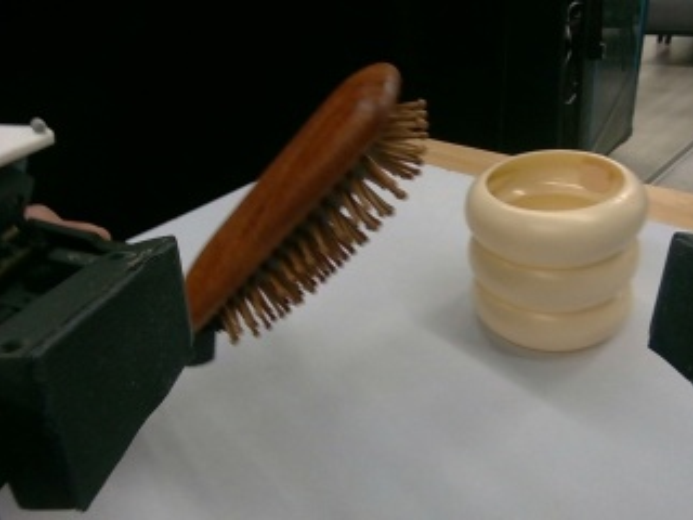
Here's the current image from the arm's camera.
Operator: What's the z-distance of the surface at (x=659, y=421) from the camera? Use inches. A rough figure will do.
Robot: Around 9 in.
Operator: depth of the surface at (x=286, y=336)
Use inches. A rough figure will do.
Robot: The surface at (x=286, y=336) sits about 14 in away.
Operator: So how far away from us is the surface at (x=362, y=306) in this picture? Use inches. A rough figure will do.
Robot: Around 14 in.
